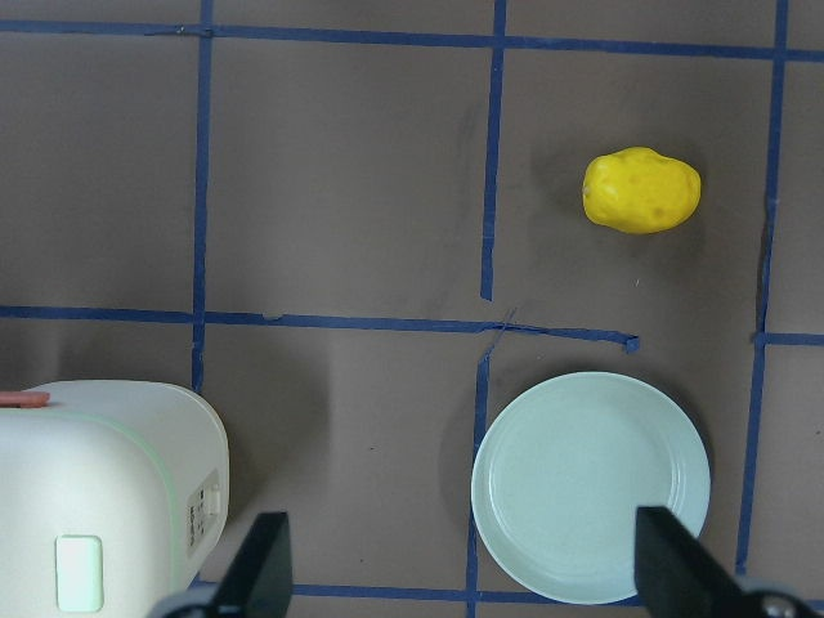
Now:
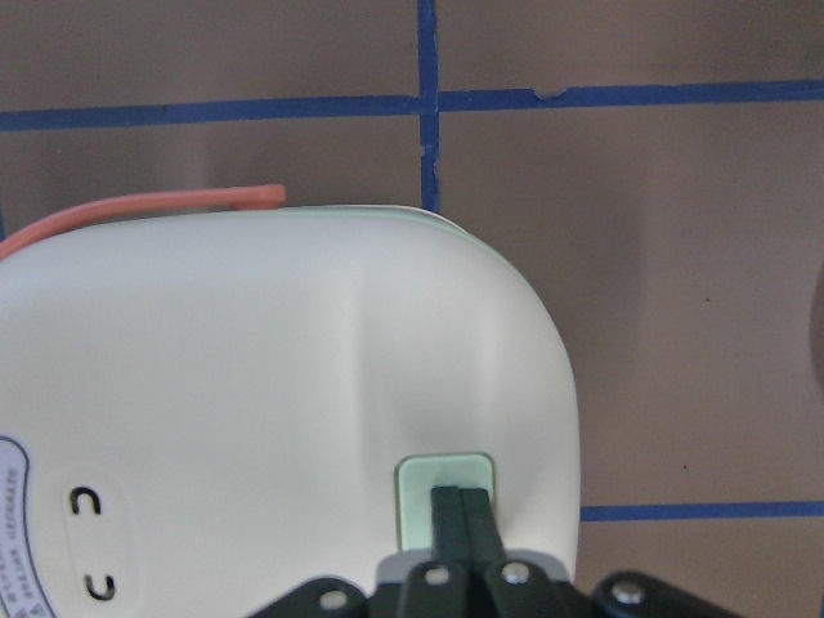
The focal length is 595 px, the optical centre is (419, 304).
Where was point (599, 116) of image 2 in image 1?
[301, 332]
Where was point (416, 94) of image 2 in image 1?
[191, 312]
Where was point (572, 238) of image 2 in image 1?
[285, 405]
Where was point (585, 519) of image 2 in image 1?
[294, 593]
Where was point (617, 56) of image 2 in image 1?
[312, 298]
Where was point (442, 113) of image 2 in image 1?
[206, 324]
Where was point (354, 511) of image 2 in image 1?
[38, 564]
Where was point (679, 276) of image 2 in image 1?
[353, 432]
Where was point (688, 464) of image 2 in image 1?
[363, 558]
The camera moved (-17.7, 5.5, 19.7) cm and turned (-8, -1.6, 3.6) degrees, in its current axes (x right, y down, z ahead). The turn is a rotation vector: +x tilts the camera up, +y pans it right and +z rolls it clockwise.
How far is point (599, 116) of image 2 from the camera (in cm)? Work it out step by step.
Match in image 1: (301, 332)
Lens distortion: small
With the camera's turn undone = (301, 332) rotated by (8, 1.6, -3.6) degrees = (317, 256)
Disparity in x = 317 - 599 = -282 px
Pixels from centre = 317 - 419 = -102 px
Depth = (focal length · move right - pixels from centre · move ahead) / disparity = (595 · (-17.7) - (-102) · 19.7) / (-282) = (-10531.5 - (-2009.4)) / (-282) = -8522.1 / (-282) = 30.2 cm
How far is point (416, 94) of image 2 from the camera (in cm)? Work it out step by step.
Match in image 1: (191, 312)
Lens distortion: small
With the camera's turn undone = (191, 312) rotated by (8, 1.6, -3.6) degrees = (207, 243)
Disparity in x = 207 - 416 = -209 px
Pixels from centre = 207 - 419 = -212 px
Depth = (focal length · move right - pixels from centre · move ahead) / disparity = (595 · (-17.7) - (-212) · 19.7) / (-209) = (-10531.5 - (-4176.4)) / (-209) = -6355.1 / (-209) = 30.4 cm
